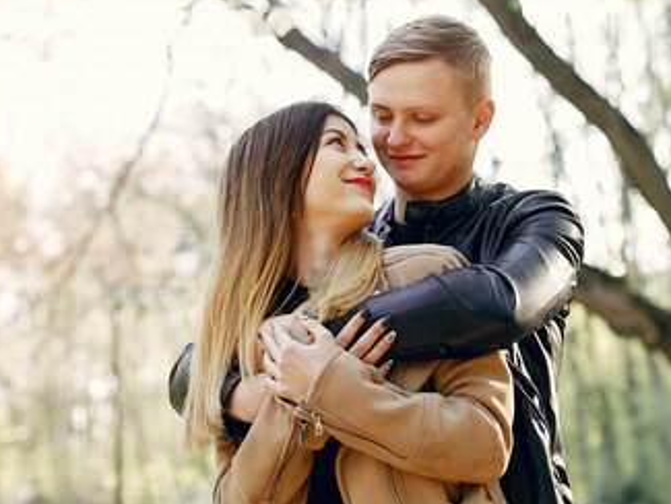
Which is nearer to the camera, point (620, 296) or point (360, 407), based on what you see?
point (360, 407)

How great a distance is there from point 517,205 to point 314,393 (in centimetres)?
73

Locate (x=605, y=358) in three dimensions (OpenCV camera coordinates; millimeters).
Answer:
(8550, 3356, 36821)

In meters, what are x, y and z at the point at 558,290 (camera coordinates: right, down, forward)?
(0.43, 0.07, 2.27)

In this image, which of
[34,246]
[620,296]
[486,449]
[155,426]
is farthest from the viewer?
[155,426]

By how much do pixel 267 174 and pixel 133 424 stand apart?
34.6 meters

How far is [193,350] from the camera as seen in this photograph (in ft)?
8.56

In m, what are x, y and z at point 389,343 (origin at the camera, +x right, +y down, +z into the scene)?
(0.10, 0.16, 2.08)

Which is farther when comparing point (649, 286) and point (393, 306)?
point (649, 286)

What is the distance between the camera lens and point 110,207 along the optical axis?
26.7ft

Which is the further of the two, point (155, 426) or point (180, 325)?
point (155, 426)

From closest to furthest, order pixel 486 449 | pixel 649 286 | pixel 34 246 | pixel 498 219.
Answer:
pixel 486 449
pixel 498 219
pixel 34 246
pixel 649 286

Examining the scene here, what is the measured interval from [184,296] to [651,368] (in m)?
11.4

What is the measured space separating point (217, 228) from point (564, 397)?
3094 cm

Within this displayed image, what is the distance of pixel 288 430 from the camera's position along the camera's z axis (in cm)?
210

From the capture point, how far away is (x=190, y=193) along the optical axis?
84.4 ft

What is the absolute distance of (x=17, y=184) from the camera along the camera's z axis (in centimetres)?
2412

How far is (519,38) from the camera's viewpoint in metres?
7.65

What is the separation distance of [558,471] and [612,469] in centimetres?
2537

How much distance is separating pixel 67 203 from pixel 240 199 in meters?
22.0

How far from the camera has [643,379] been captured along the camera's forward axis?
117ft

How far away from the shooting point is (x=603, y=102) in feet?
26.6

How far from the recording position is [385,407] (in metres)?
2.00
